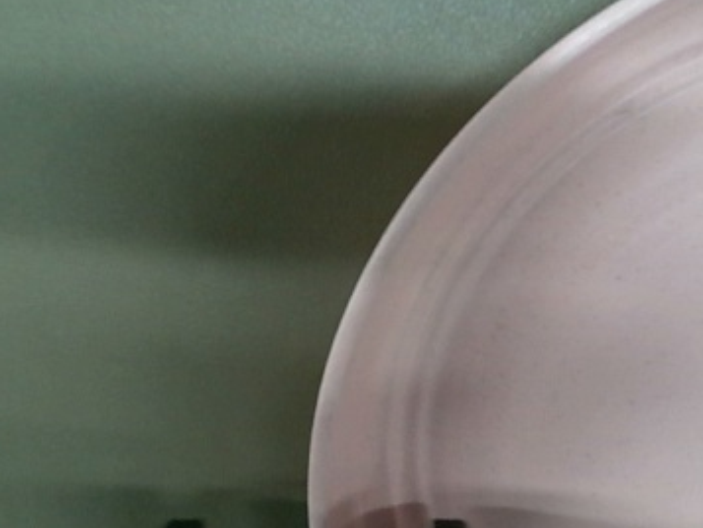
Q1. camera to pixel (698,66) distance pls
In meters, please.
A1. 0.124

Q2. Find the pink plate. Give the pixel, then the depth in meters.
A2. (672,363), 0.143 meters

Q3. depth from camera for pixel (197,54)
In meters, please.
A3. 0.136

